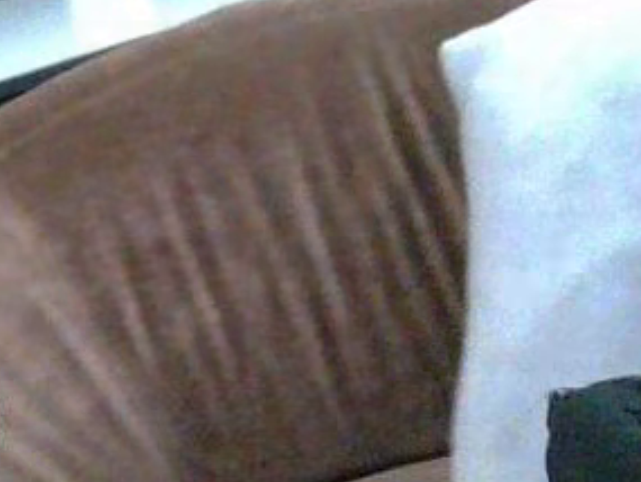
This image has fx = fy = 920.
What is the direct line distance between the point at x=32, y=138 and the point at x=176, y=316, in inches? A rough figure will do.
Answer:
Around 7 inches
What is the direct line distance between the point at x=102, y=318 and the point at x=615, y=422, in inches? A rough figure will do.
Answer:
Around 24 inches
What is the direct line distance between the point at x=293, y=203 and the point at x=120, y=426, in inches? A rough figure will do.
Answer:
Around 8 inches
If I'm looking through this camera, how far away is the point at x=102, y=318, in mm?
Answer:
Around 673 millimetres
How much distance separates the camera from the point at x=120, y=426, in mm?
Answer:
Around 670 millimetres
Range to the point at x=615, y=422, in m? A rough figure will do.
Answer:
Around 0.09 metres
